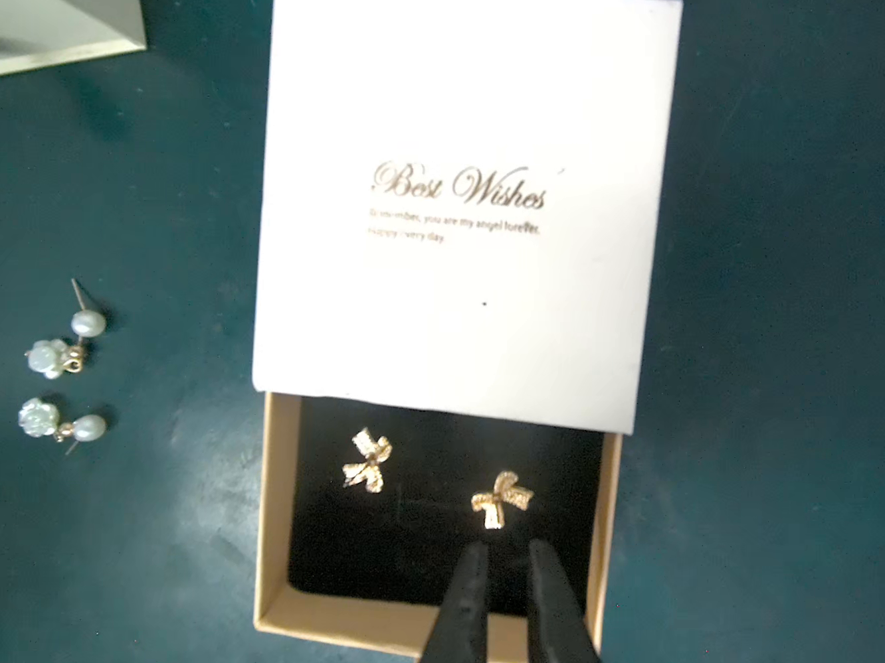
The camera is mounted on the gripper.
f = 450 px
**Question:** Calculate the end-effector-frame translation, excluding approach, that aligns the gripper with the white cardboard jewelry box at column 386, row 627. Round it. Write numbers in words.
**Answer:** left: three centimetres; down: four centimetres

**Question:** How far ahead along the tool axis is the white cardboard jewelry box at column 386, row 627 from the TCP? Round it. Write numbers in words.
**Answer:** one centimetre

